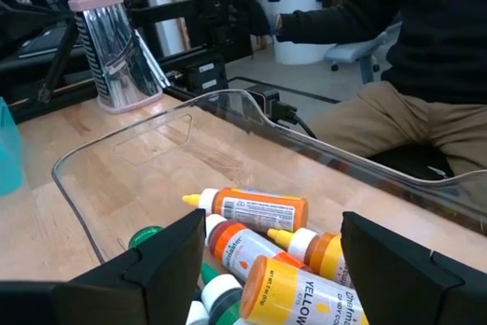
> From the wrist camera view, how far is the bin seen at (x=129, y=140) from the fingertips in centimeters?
43.3 cm.
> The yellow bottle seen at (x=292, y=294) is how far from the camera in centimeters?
18.1 cm.
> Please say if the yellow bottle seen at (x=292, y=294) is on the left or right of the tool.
Right.
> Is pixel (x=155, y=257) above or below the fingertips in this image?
Below.
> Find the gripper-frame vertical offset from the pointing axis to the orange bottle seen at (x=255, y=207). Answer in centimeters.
Down by 6.7 cm.
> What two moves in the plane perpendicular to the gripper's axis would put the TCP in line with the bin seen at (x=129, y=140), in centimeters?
Left by 19.7 cm, down by 6.5 cm.
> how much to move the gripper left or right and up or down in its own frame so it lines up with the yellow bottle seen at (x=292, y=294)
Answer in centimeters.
Right by 1.9 cm, down by 7.6 cm.
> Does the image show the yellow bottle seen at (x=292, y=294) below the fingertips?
Yes.
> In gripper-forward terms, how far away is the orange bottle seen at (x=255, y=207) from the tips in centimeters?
14.5 cm.
